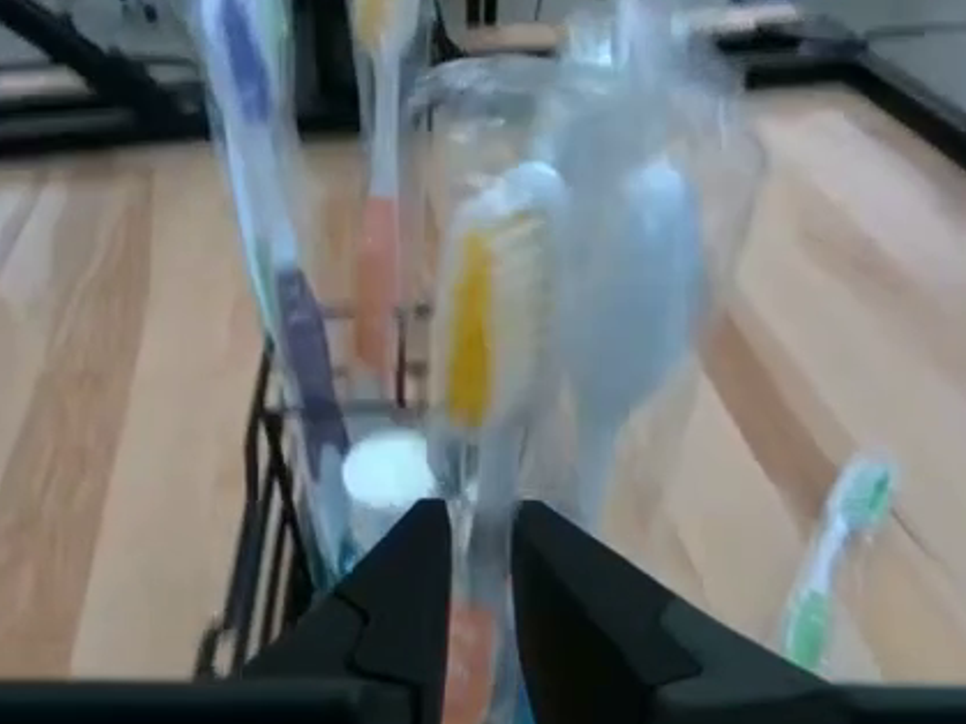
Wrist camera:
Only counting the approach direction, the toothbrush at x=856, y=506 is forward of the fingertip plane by 14.7 cm.
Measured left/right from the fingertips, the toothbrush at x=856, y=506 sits 15.3 cm to the right.
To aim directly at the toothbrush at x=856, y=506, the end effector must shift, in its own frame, down.
